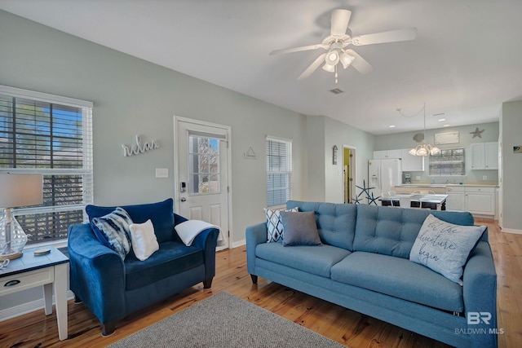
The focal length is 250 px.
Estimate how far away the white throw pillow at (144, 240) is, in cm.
230.3
